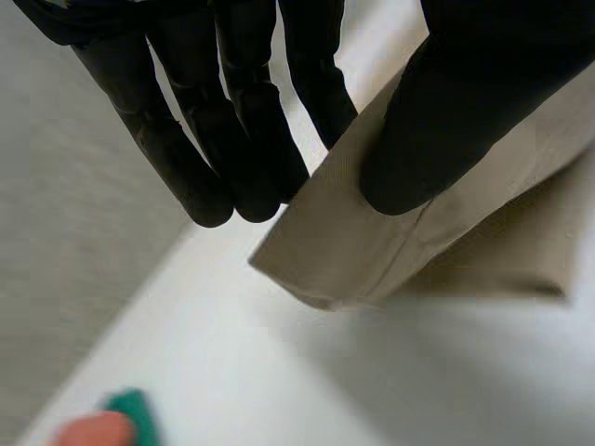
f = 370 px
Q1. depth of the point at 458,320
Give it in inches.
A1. 7.9 in.

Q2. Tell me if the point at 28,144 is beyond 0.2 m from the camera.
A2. Yes.

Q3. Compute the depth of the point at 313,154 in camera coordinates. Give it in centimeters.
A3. 47.4 cm.

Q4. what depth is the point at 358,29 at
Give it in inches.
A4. 26.3 in.

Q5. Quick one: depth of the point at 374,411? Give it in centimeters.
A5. 19.9 cm.

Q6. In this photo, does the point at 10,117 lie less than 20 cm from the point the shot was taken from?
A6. No.

